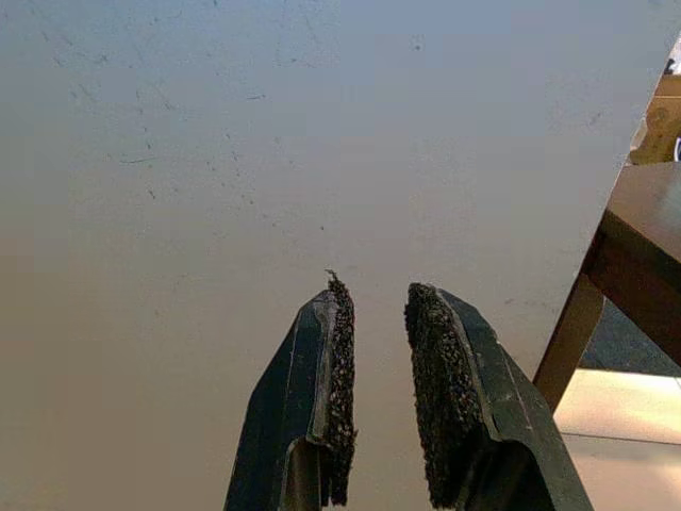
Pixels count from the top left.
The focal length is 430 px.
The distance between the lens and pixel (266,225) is 30.1 centimetres.
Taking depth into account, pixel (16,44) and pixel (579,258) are 38.2 centimetres apart.
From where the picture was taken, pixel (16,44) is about 25.4 centimetres away.
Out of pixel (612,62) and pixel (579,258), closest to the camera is pixel (612,62).
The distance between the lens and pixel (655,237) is 25.9 centimetres.
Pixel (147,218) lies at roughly 30.8 centimetres from the camera.
